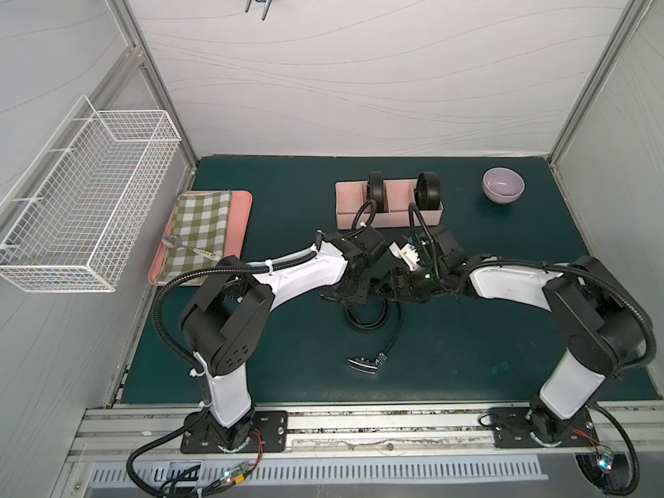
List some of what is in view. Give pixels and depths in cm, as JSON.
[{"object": "black leather belt", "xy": [374, 191], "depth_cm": 98.5}, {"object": "purple small bowl", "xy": [500, 185], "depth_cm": 113.8}, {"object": "white cartoon handle spoon", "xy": [171, 241], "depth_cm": 100.1}, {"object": "aluminium base rail", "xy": [119, 431], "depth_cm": 76.1}]
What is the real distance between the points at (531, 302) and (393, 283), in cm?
30.2
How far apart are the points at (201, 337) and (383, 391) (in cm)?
47.1
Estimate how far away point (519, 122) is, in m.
1.18
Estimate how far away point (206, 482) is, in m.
0.70
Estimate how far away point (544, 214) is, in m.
1.12
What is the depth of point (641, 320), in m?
0.44
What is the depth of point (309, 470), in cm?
71.5
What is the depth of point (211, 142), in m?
1.21
